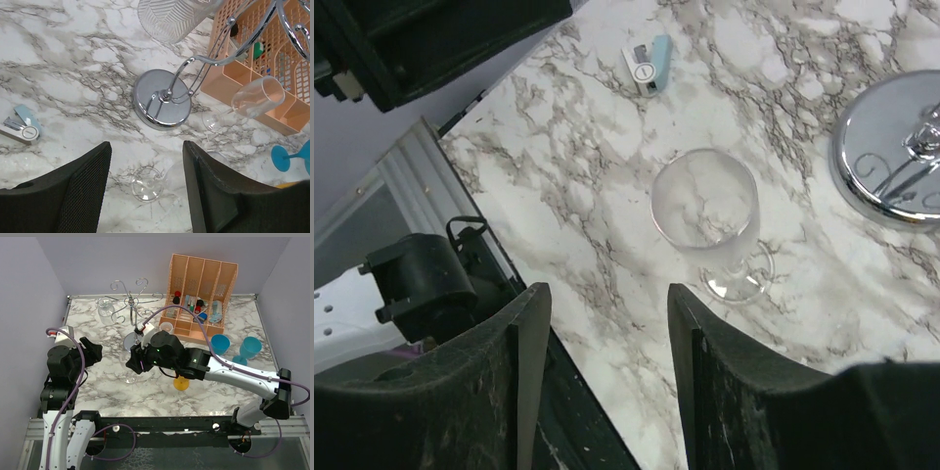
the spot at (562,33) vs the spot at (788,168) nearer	the spot at (788,168)
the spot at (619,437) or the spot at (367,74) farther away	the spot at (619,437)
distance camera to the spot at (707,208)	21.4 cm
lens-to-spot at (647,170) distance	45.7 cm
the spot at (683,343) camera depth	10.7 cm
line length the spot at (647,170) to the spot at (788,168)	14.3 cm
